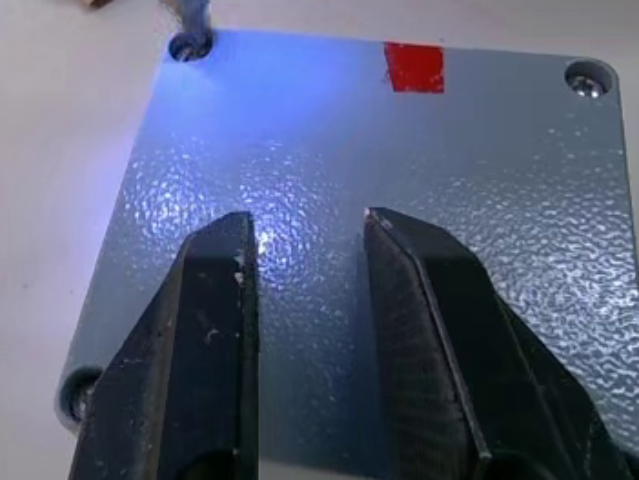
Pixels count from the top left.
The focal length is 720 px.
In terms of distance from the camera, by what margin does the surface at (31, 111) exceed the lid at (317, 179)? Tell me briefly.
Around 76 millimetres deeper.
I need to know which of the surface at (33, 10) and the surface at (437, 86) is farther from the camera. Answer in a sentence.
I think the surface at (33, 10).
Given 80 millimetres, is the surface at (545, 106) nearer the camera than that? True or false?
false
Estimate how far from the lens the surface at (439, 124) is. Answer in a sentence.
It's 116 millimetres away.
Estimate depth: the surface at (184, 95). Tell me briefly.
About 116 millimetres.
